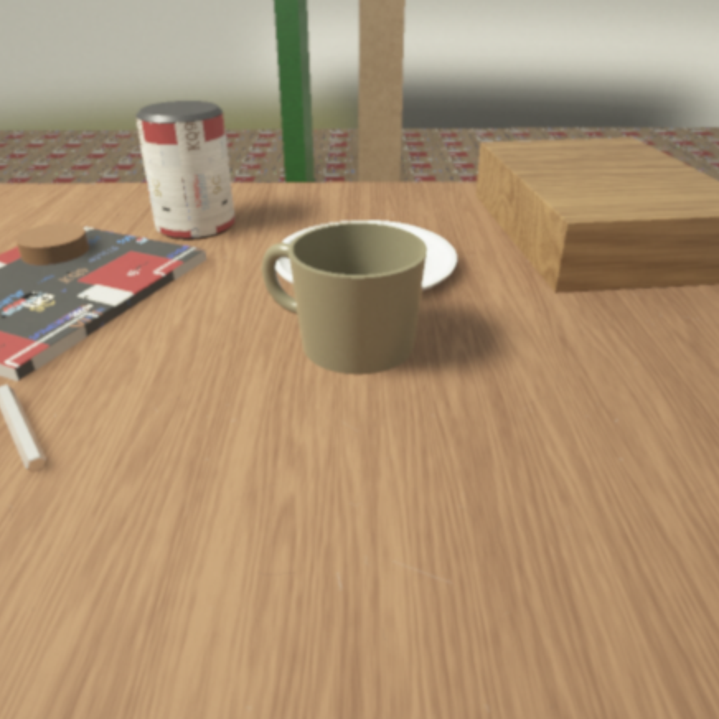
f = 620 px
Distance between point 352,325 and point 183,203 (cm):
26.2
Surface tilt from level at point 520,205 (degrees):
90
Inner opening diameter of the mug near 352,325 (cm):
8.0
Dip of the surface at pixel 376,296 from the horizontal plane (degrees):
86
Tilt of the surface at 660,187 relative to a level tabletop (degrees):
0
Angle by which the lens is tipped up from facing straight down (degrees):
57
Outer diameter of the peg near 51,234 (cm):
5.3
